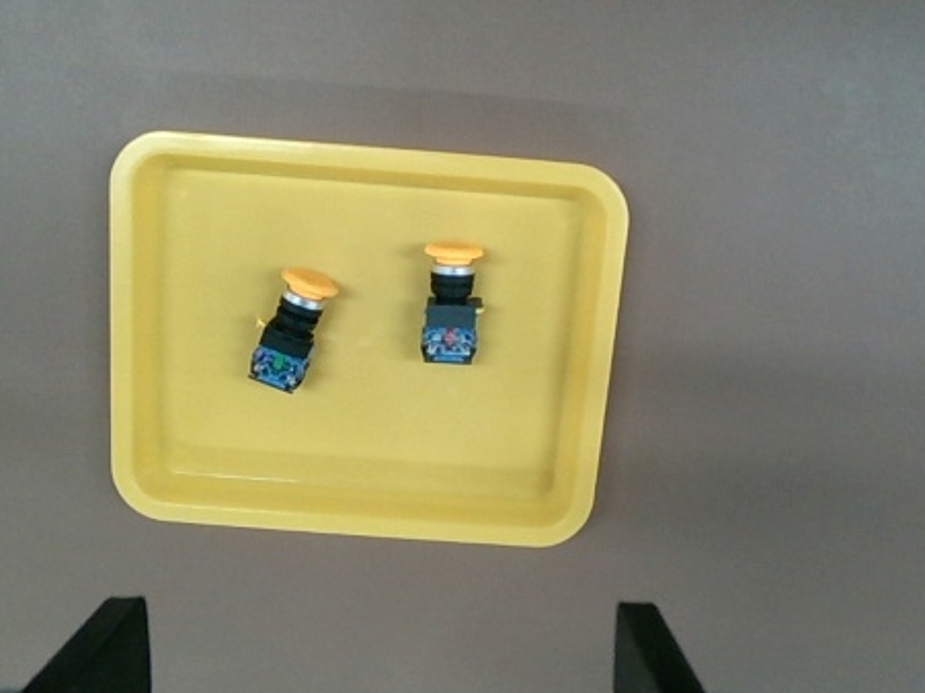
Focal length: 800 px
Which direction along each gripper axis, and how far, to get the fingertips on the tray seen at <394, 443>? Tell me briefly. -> Shift 2.1 centimeters left, 6.8 centimeters down and 41.0 centimeters forward.
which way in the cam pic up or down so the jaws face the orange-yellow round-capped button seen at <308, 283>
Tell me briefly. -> That's a move up.
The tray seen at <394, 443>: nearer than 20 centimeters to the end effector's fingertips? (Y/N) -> N
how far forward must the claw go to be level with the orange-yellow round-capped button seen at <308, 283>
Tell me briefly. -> It's 38.7 centimeters.
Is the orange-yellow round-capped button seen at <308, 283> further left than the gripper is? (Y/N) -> Y
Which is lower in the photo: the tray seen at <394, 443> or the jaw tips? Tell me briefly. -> In the photo, the jaw tips appear lower than the tray seen at <394, 443>.
